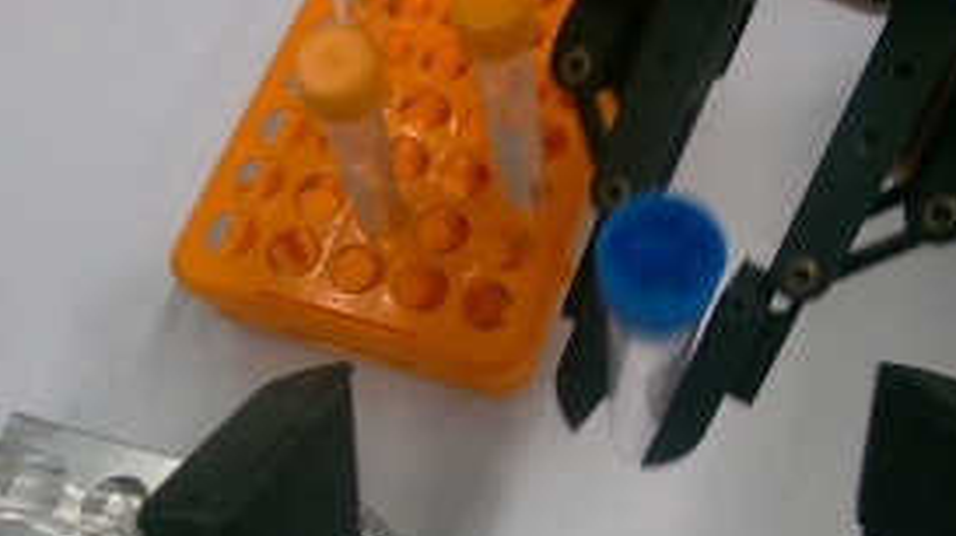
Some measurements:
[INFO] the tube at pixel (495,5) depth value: 183 mm
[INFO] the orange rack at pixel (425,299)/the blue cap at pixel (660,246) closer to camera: the blue cap
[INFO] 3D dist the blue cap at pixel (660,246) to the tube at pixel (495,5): 115 mm
